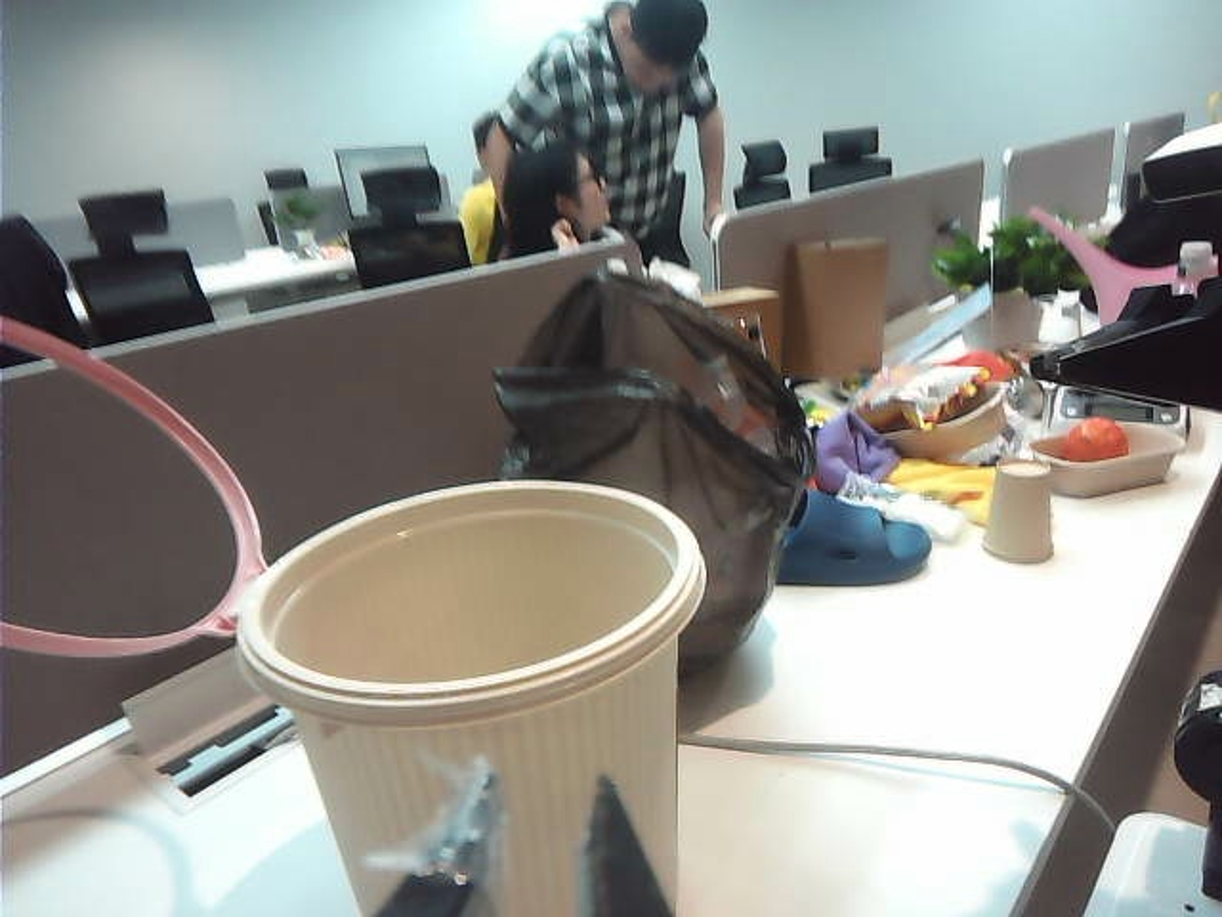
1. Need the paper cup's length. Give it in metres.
around 0.113 metres
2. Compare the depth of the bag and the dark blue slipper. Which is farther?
the dark blue slipper
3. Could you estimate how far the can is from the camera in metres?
around 0.400 metres
